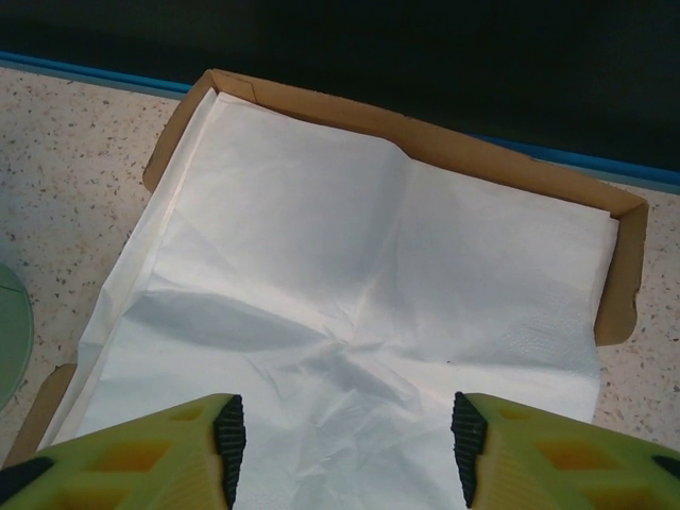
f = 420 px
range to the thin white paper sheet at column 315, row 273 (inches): 7
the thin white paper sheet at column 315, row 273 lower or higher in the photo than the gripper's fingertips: higher
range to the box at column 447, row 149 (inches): 8
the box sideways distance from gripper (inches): 2 right
